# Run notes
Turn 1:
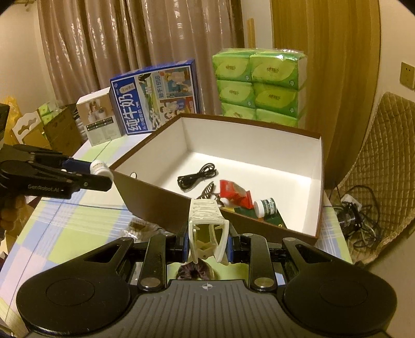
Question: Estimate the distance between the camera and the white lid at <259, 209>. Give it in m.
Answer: 0.329 m.

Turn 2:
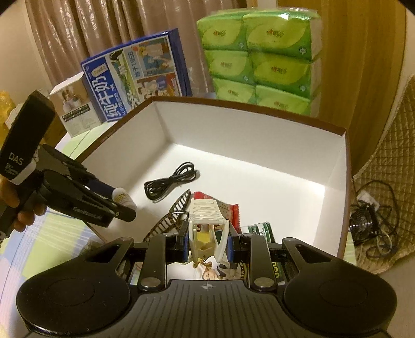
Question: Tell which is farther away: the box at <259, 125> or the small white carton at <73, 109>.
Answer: The farther one is the small white carton.

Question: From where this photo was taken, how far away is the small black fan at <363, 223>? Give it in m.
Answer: Around 0.457 m.

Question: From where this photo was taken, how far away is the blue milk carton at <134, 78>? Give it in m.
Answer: Maybe 0.437 m.

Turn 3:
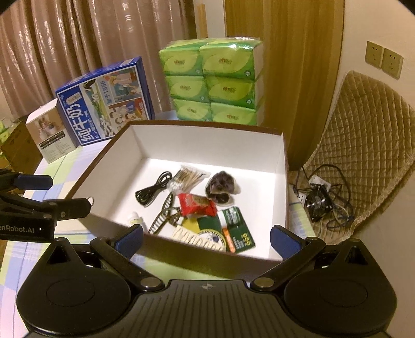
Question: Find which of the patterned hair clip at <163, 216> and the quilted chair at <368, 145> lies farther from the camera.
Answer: The quilted chair is further.

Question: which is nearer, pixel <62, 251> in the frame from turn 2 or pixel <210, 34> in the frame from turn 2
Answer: Pretty sure it's pixel <62, 251> in the frame from turn 2.

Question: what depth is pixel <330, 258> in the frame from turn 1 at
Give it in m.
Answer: Looks like 0.065 m.

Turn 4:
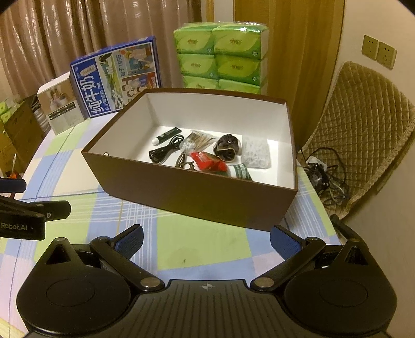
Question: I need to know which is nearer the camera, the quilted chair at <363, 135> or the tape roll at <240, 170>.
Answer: The tape roll.

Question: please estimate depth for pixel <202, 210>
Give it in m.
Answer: Estimated at 0.305 m.

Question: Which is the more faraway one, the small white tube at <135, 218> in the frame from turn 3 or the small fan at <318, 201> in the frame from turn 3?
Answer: Probably the small fan.

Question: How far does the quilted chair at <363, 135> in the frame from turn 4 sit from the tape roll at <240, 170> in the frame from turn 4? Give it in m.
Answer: It's about 0.575 m.

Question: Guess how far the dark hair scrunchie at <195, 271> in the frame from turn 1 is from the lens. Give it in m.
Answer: Around 0.255 m.

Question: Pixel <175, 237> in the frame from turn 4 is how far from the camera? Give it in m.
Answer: Estimated at 0.310 m.

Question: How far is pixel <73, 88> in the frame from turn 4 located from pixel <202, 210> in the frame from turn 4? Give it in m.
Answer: Just about 0.594 m.

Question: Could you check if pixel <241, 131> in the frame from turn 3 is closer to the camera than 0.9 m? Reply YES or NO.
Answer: YES

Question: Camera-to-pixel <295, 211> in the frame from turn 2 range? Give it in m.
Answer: About 0.267 m from the camera.

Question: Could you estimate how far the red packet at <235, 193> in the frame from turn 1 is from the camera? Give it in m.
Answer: Its depth is about 0.352 m.

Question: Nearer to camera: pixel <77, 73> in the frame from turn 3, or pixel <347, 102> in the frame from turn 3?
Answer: Going with pixel <347, 102> in the frame from turn 3.

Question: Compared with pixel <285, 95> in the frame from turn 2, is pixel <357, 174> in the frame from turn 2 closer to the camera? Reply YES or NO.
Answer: NO

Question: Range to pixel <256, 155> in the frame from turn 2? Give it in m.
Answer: Somewhere near 0.320 m.

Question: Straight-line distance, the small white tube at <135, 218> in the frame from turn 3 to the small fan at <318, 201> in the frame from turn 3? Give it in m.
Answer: Roughly 0.634 m.

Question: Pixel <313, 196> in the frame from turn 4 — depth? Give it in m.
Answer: Roughly 0.347 m from the viewpoint.

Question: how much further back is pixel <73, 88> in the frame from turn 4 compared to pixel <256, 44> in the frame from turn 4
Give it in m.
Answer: Roughly 0.098 m.

